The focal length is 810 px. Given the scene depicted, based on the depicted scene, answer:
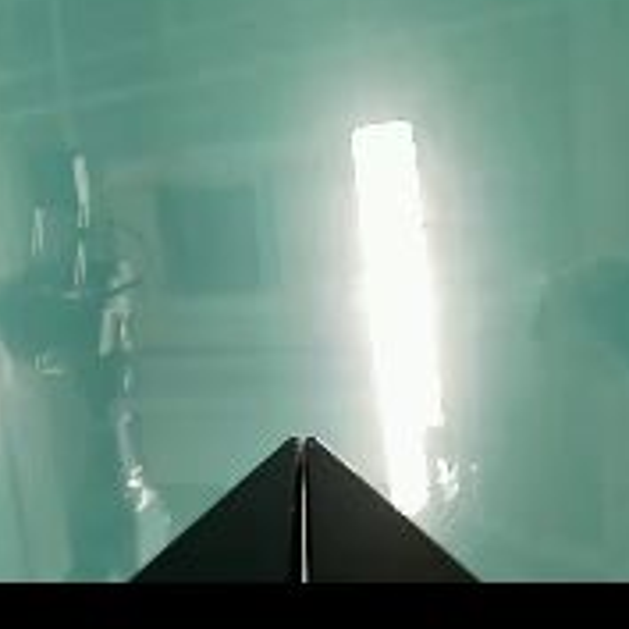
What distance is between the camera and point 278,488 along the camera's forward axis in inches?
5.37

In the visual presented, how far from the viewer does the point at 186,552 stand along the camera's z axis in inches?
4.45

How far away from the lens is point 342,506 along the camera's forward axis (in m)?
0.128

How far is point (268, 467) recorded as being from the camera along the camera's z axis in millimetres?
146

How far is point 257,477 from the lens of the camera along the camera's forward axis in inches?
5.56

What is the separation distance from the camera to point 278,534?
0.411 feet

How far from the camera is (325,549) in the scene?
0.382 feet
